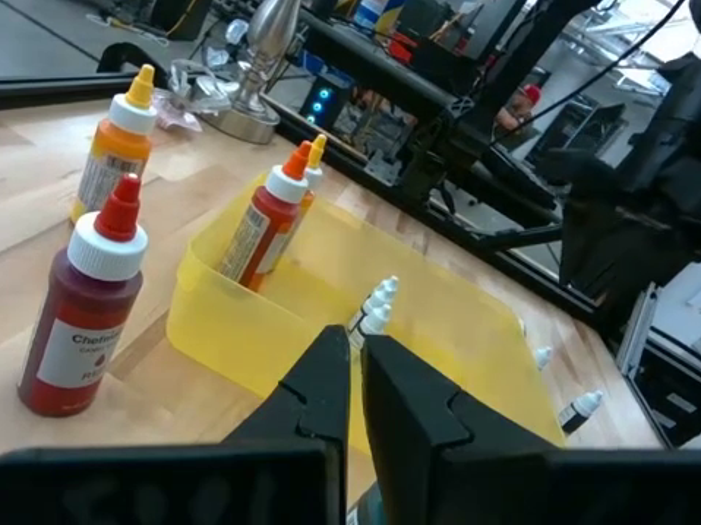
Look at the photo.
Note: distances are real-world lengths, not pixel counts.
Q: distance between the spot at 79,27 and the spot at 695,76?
400.6cm.

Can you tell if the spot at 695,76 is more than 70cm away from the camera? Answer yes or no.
No.

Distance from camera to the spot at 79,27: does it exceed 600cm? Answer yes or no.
No.

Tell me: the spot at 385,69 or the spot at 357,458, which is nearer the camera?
The spot at 357,458.

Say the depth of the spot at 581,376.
62.8cm.

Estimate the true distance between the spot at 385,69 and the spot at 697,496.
103.4cm.

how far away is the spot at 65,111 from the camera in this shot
44.6cm.

